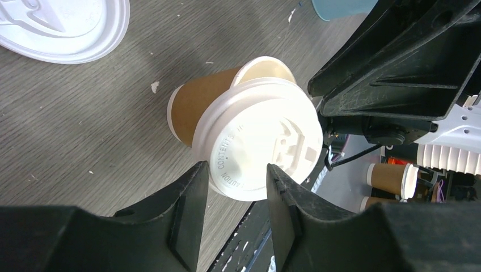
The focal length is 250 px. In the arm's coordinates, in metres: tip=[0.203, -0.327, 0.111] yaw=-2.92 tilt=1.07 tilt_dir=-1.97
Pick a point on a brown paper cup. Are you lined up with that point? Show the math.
Brown paper cup: pixel (194, 96)
Spot straight below the gripper: (232, 166)
Offset right in the picture ~ 0.007 m, after correcting for the viewing angle (in raw pixels, the point is left of the landing spot)
Offset up in the picture ~ 0.047 m
Picture right, in the arm's axes = (cos(yaw), sin(yaw)) = (cos(-2.92), sin(-2.92)) = (-0.976, -0.220)
Picture up, in the arm's axes = (-sin(yaw), cos(yaw)) = (0.220, -0.976)
Move = offset right * picture right + offset up * picture up = 0.007 * (-0.976, -0.220) + 0.047 * (0.220, -0.976) = (0.004, -0.047) m
New position = tip + move = (0.203, -0.327) + (0.004, -0.047) = (0.207, -0.374) m
Distance to move = sqrt(0.004**2 + (-0.047)**2) = 0.047 m
Lined up (within 0.02 m)? 0.047 >= 0.02, so no
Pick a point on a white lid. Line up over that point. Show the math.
White lid: pixel (60, 31)
Spot straight below the gripper: (232, 166)
Offset right in the picture ~ -0.069 m
Offset up in the picture ~ 0.083 m
Picture right, in the arm's axes = (cos(yaw), sin(yaw)) = (cos(-2.92), sin(-2.92)) = (-0.976, -0.220)
Picture up, in the arm's axes = (-sin(yaw), cos(yaw)) = (0.220, -0.976)
Move = offset right * picture right + offset up * picture up = -0.069 * (-0.976, -0.220) + 0.083 * (0.220, -0.976) = (0.086, -0.066) m
New position = tip + move = (0.203, -0.327) + (0.086, -0.066) = (0.289, -0.393) m
Distance to move = sqrt(0.086**2 + (-0.066)**2) = 0.108 m
Lined up before moving (within 0.02 m)? 0.108 >= 0.02, so no
